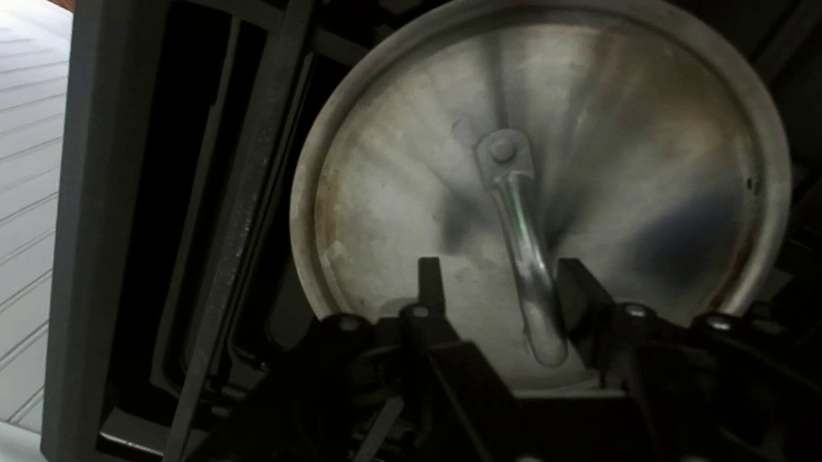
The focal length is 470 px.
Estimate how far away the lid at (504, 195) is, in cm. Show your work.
Physical size ≈ 17.8 cm
Edges: (291, 195), (790, 195)
Size in the image = 790 - 291 = 499 px
Distance from the camera = focal length × physical size / size in the image = 470 × 17.8 / 499 = 16.8 cm
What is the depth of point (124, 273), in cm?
21.1
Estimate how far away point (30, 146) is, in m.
0.598
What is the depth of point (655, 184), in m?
0.171
